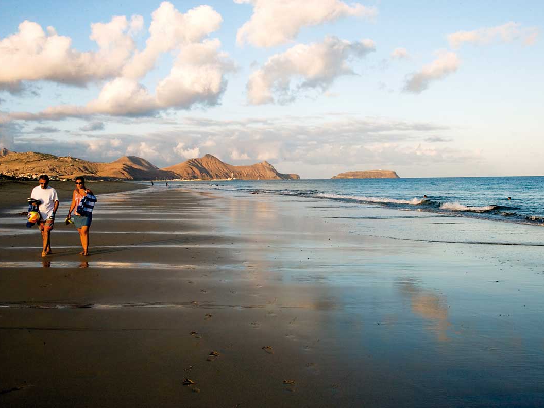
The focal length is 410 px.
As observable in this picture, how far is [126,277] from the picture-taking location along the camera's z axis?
7.81 metres

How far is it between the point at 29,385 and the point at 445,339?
4383 mm

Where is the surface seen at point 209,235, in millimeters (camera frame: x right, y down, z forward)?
(-2218, 1125, 14417)

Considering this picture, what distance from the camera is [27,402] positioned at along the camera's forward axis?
3.29 m

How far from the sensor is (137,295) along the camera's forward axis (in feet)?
21.3

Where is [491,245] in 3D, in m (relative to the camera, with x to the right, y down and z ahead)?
(6.93, 1.32, 13.12)

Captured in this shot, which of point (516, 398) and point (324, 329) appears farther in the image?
point (324, 329)

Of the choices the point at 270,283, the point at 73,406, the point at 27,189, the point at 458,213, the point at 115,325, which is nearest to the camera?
the point at 73,406

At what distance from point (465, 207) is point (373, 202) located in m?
10.8

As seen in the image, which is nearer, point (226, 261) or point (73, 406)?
point (73, 406)

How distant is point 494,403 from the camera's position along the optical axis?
3490 millimetres

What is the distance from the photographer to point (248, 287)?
23.6ft

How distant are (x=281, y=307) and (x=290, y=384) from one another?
7.74ft

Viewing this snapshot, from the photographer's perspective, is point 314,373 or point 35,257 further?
point 35,257

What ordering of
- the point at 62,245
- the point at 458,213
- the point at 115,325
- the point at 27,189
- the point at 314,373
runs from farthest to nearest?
the point at 27,189 → the point at 458,213 → the point at 62,245 → the point at 115,325 → the point at 314,373

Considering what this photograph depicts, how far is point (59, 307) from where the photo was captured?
5.75 metres

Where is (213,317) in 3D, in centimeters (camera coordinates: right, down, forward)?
(-79, 153, 551)

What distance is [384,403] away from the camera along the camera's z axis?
3437 mm

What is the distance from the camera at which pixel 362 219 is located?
877 inches

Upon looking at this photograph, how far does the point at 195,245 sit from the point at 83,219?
128 inches

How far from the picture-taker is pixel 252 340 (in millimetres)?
4687

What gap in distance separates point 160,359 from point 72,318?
191 centimetres

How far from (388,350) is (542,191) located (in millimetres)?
77176
